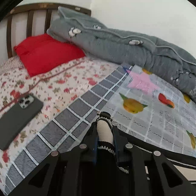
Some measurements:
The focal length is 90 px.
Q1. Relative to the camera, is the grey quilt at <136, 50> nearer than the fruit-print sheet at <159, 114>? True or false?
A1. False

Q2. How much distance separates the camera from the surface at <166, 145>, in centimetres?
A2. The camera is 14.2 centimetres from the surface at <166, 145>.

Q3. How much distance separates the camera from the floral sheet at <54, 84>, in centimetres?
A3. It's roughly 23.3 centimetres from the lens.

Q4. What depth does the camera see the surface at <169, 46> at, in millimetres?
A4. 298 millimetres, roughly.

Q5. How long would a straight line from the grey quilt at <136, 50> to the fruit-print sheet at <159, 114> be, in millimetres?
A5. Somewhere around 305 millimetres.

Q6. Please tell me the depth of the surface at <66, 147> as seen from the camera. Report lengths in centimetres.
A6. 12.3 centimetres, roughly.

